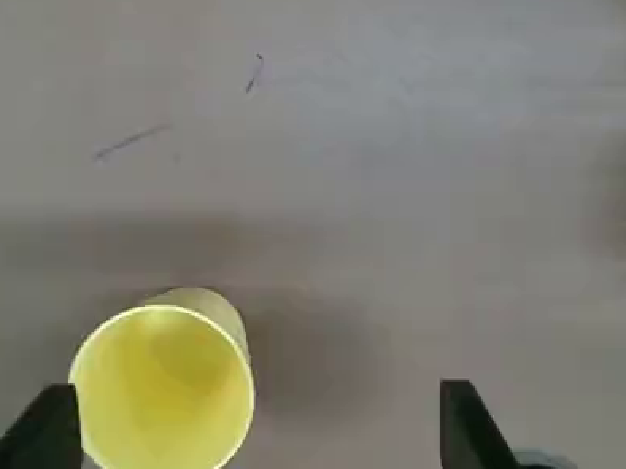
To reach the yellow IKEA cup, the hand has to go left.
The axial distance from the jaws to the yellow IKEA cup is 15.5 centimeters.
